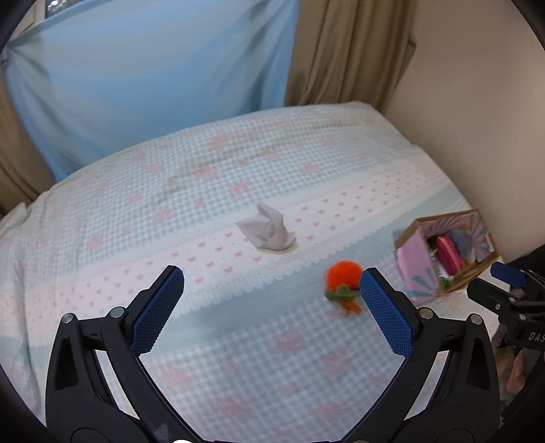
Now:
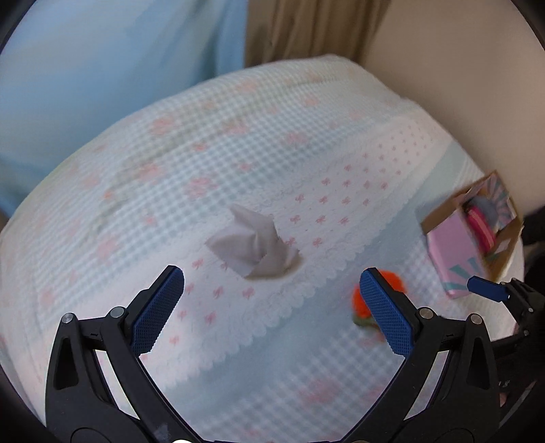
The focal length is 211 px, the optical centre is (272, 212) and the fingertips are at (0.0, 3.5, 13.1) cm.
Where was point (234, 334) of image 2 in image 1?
[241, 283]
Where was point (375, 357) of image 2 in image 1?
[337, 328]
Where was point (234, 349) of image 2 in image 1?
[238, 293]
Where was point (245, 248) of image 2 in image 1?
[261, 230]
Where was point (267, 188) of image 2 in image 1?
[283, 198]
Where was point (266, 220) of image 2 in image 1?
[279, 215]
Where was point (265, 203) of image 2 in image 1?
[280, 207]
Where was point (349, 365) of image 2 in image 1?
[315, 327]
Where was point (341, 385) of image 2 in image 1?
[307, 340]
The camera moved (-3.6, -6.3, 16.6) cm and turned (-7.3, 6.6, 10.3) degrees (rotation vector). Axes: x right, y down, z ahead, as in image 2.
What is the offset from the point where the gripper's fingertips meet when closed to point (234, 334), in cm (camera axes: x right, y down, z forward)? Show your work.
Same point in image 1: (241, 283)
Lens distortion: too large to triangulate
Depth ≈ 25.2 cm
Right of the camera ≈ -5.2 cm
Down from the camera ≈ 16.8 cm
From the fingertips = (right, down, depth) - fingertips = (-5.2, 16.8, 25.2) - (0.0, 3.5, 13.1) = (-5.2, 13.3, 12.1) cm
Would the fingertips close on that exact spot? no
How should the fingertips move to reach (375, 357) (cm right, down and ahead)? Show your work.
Same point in image 1: (337, 328)
Lens distortion: too large to triangulate
Depth ≈ 23.2 cm
Right of the camera ≈ 15.5 cm
Down from the camera ≈ 21.6 cm
From the fingertips = (right, down, depth) - fingertips = (15.5, 21.6, 23.2) - (0.0, 3.5, 13.1) = (15.5, 18.1, 10.1) cm
Would the fingertips close on that exact spot? no
